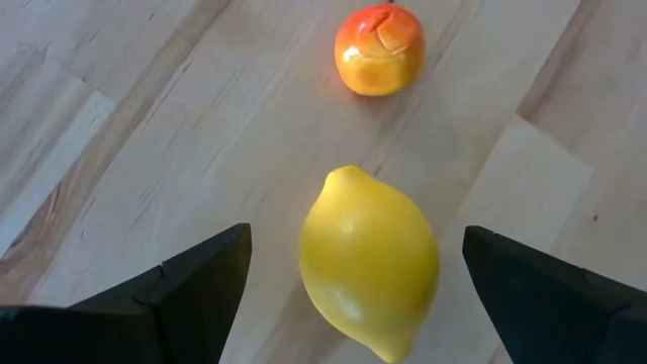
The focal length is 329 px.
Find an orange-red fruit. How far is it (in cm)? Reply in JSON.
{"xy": [379, 49], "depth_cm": 10.8}
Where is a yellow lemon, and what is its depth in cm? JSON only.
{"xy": [369, 263], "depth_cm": 9.1}
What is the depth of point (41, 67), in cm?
11.9
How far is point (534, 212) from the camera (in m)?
0.140
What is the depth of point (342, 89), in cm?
13.2
